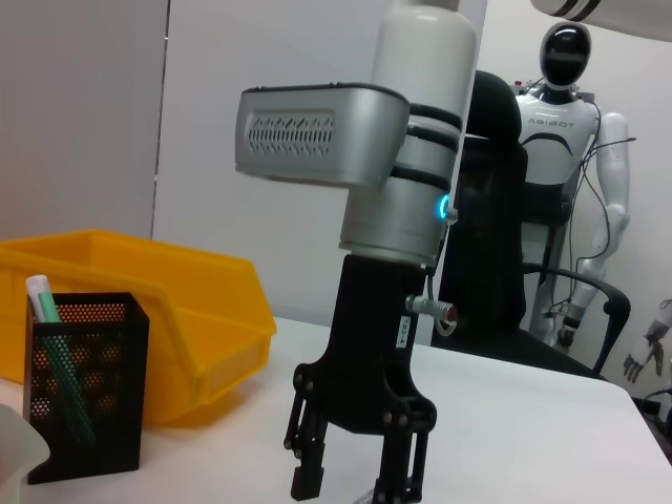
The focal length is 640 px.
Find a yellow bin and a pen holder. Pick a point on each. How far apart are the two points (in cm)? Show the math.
Yellow bin: at (204, 301), depth ≈ 61.5 cm
Pen holder: at (87, 357), depth ≈ 41.6 cm
Difference in the image plane ≈ 4.1 cm
Depth difference = 61.5 - 41.6 = 19.9 cm
Total distance = √(difference in the image plane² + depth difference²) = √(4.1² + 19.9²) = 20.3 cm
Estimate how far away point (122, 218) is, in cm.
80.8
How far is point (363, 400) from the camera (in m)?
0.341
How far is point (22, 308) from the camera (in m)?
0.533
